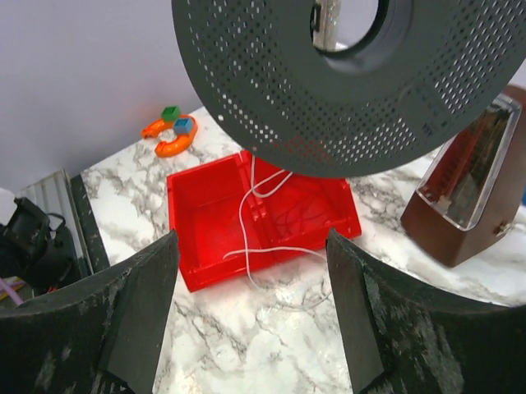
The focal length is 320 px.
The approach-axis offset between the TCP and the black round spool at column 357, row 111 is 9 cm.
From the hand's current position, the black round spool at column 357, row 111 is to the right.
